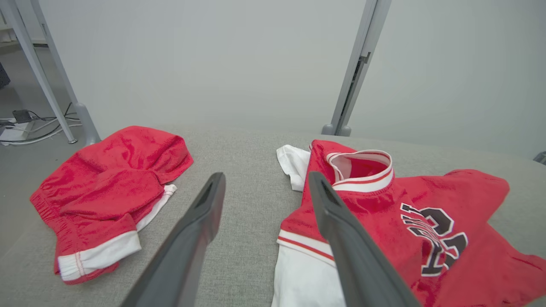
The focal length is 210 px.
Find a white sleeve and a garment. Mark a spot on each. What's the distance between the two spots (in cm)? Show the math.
White sleeve: pixel (292, 157), depth ≈ 35.8 cm
Garment: pixel (105, 193), depth ≈ 24.2 cm
Gap in the image plane ≈ 23.7 cm
Depth gap = 35.8 - 24.2 = 11.6 cm
Distance = √(gap in the image plane² + depth gap²) = √(23.7² + 11.6²) = 26.4 cm
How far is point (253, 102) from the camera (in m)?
0.764
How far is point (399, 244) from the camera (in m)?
0.201
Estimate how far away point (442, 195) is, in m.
0.282
